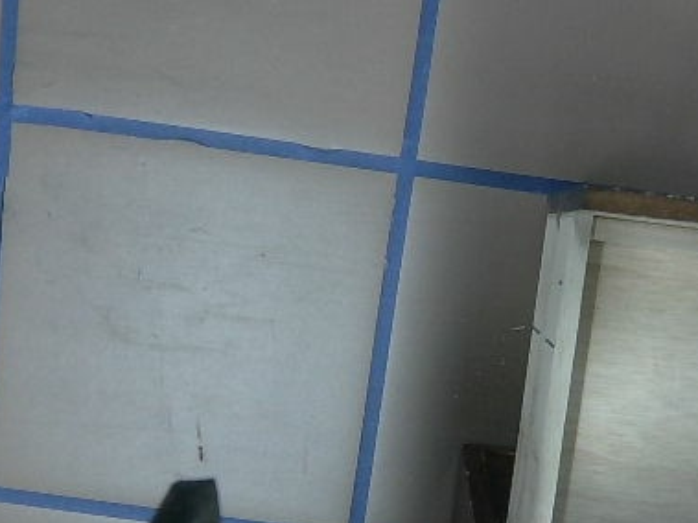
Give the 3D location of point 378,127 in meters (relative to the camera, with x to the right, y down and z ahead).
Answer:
(0.018, -0.078, 0.508)

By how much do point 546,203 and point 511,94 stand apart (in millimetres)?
67

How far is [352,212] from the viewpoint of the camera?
1.689 feet

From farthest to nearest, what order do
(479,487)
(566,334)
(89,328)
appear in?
(89,328) → (479,487) → (566,334)

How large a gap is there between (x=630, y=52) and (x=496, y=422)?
23.5 centimetres

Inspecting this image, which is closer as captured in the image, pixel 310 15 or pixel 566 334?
pixel 566 334

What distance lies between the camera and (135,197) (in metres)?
0.524

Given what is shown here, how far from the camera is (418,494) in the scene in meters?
0.532

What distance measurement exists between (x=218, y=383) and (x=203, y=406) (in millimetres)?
17

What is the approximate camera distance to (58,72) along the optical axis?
518 mm

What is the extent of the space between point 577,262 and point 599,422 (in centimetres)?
9.3

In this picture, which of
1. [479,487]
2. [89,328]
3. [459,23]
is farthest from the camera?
[89,328]

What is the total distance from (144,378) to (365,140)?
7.78 inches

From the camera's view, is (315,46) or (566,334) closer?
(566,334)

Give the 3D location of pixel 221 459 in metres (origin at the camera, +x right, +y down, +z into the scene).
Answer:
(-0.078, 0.123, 0.539)

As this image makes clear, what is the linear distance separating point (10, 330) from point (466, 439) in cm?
28.6

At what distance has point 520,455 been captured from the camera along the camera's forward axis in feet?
1.393

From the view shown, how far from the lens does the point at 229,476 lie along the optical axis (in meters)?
0.540

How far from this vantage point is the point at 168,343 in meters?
0.533

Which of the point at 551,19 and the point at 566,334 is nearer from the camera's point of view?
the point at 566,334

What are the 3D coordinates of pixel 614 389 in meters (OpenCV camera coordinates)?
(0.124, 0.060, 0.393)

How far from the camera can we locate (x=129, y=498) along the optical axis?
1.793ft

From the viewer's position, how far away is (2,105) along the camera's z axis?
0.523m
